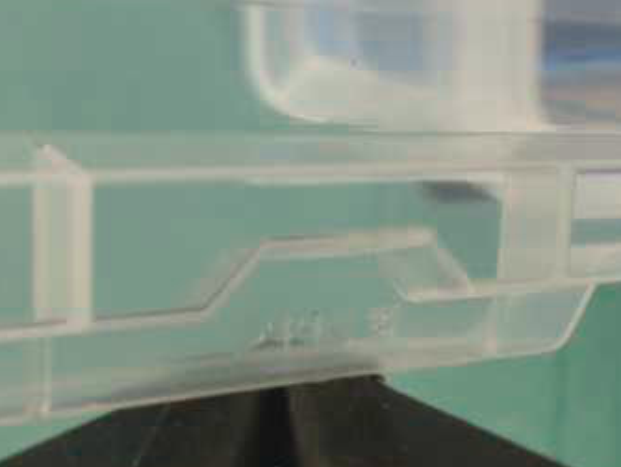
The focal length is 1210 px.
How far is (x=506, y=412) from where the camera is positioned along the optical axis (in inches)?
16.47

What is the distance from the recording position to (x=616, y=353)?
42.7 cm

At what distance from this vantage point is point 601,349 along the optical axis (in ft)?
1.395

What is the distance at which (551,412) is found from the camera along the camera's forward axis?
0.423 meters

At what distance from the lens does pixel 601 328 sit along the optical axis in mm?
424

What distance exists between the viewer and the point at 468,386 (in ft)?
1.353

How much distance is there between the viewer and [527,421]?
42.1cm
